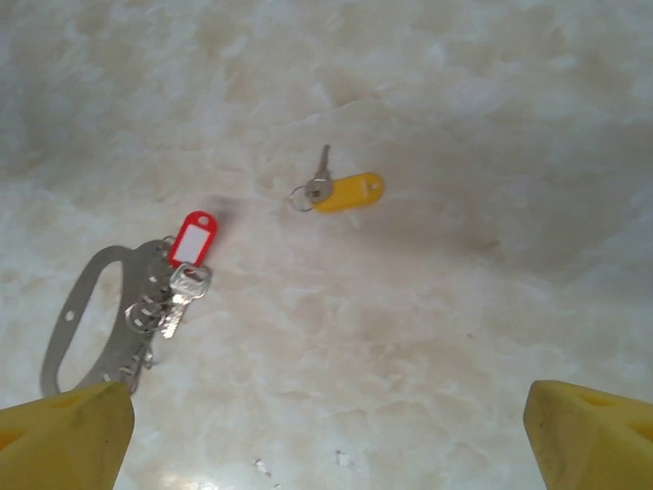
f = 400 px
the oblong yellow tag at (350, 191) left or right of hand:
right
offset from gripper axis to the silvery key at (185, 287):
left by 9.9 centimetres, down by 7.4 centimetres
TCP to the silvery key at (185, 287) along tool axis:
17.3 centimetres
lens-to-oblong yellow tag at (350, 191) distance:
26.9 centimetres
